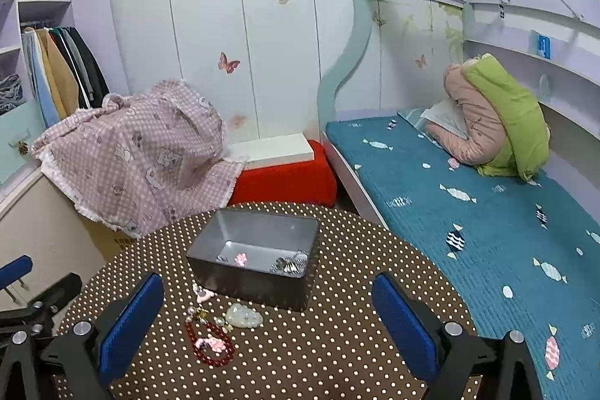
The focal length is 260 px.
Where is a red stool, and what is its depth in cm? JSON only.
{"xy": [308, 182], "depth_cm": 137.3}
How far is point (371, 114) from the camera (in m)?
1.513
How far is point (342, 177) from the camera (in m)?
1.264
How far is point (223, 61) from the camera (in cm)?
129.9
